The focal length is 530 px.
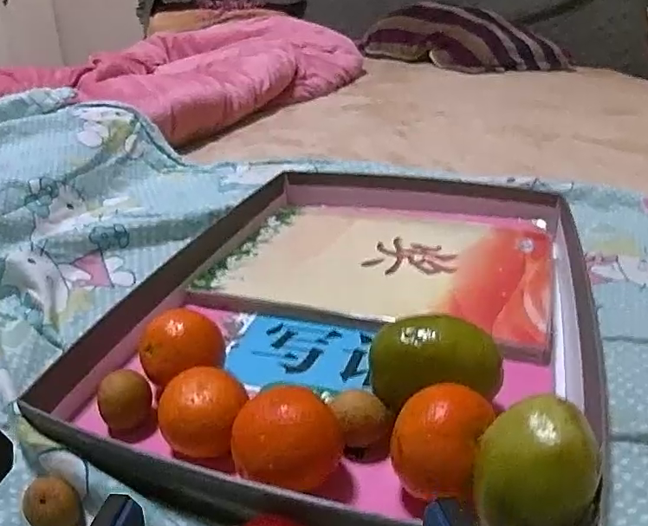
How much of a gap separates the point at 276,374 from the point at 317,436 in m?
0.080

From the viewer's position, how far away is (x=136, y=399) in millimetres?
213

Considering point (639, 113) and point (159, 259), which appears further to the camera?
point (639, 113)

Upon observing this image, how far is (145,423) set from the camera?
0.219m

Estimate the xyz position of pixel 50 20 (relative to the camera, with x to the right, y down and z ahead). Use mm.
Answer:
(-1459, -1432, 2496)

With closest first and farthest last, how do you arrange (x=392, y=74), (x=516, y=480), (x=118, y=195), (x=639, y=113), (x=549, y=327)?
(x=516, y=480) < (x=549, y=327) < (x=118, y=195) < (x=639, y=113) < (x=392, y=74)

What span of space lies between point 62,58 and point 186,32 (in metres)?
1.660

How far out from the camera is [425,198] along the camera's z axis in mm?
411

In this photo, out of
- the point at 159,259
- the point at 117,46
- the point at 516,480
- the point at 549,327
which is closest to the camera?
the point at 516,480

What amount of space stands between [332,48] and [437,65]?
0.310 m

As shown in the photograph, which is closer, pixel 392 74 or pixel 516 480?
pixel 516 480

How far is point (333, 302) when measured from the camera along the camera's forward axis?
11.31 inches

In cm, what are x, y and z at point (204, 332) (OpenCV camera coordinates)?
(-5.2, 3.0, 23.0)

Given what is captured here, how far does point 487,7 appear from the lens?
5.733ft

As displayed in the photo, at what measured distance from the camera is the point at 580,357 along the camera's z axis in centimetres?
22.6

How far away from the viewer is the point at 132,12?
7.803 ft

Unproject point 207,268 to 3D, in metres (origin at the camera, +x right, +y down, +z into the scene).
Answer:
(-0.073, 0.002, 0.333)

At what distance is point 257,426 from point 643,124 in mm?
914

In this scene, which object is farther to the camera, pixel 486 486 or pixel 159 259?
pixel 159 259

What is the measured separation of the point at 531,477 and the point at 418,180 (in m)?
0.310

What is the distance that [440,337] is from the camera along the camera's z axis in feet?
0.654

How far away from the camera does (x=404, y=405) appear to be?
0.596 ft

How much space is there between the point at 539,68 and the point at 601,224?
3.950 feet
